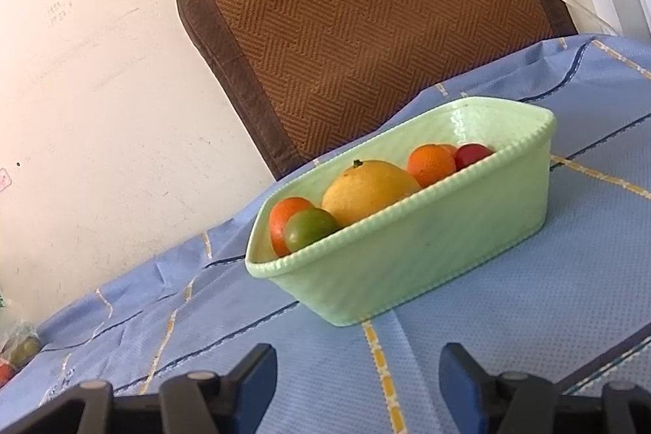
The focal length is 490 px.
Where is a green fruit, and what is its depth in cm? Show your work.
Pixel: (310, 224)
Endpoints: (283, 238), (331, 214)
Span in the image = sqrt((331 - 283)^2 + (238 - 214)^2) = 54 px
Physical span: about 2.7 cm
Distance = focal length * physical span / span in the image = 490 * 2.7 / 54 = 24.5 cm
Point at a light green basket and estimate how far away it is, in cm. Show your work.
Pixel: (456, 224)
Endpoints: (268, 279), (551, 140)
Span in the image = sqrt((551 - 268)^2 + (279 - 140)^2) = 315 px
Physical span: about 14.6 cm
Distance = focal length * physical span / span in the image = 490 * 14.6 / 315 = 22.7 cm
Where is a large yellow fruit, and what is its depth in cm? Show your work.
Pixel: (372, 185)
Endpoints: (323, 207), (401, 168)
Span in the image = sqrt((401 - 323)^2 + (207 - 168)^2) = 87 px
Physical span: about 4.7 cm
Distance = focal length * physical span / span in the image = 490 * 4.7 / 87 = 26.5 cm
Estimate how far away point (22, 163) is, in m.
0.492
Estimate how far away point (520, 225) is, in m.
0.232
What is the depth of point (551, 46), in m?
0.479
